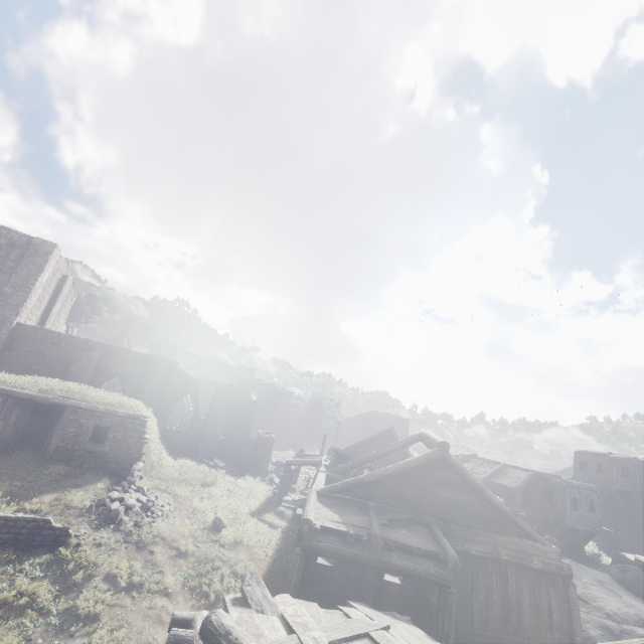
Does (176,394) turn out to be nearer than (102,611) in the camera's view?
No

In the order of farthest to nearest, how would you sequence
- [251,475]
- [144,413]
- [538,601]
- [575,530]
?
[575,530] → [251,475] → [144,413] → [538,601]

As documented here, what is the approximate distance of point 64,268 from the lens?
27.1 metres

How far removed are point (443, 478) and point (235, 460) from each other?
1942cm

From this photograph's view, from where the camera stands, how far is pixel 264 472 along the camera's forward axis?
27016mm

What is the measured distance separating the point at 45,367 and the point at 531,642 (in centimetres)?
2914

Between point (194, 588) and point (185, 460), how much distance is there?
12489 millimetres

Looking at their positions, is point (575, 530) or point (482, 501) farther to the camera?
point (575, 530)

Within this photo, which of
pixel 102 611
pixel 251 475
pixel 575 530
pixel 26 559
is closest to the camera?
pixel 102 611

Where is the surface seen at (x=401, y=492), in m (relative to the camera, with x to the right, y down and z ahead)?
(3.04, 6.48, 12.24)

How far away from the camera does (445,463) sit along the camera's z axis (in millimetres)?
12375

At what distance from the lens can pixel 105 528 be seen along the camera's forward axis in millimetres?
11906

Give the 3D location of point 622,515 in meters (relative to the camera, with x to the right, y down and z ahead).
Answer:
(27.28, 17.60, 29.25)

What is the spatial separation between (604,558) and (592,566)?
18.0 feet

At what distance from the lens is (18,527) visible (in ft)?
33.6

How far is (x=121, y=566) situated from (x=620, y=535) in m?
40.5

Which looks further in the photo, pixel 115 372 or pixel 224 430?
pixel 224 430

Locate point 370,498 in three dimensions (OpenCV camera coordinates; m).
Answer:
(1.86, 6.72, 12.26)

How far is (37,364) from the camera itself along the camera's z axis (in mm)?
21859

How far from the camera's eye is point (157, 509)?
1369cm

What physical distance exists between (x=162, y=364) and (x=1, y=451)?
10.9 meters

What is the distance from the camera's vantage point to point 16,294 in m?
21.7

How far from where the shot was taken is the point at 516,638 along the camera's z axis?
10609 millimetres
